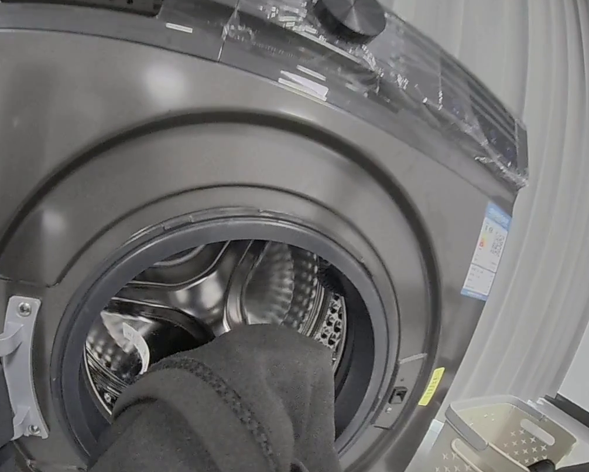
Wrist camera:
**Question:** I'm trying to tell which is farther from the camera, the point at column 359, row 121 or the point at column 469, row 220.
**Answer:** the point at column 469, row 220

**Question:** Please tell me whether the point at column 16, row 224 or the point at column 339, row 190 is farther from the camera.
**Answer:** the point at column 339, row 190

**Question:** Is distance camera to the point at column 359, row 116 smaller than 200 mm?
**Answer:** no

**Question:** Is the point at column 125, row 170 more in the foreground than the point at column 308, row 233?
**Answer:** yes

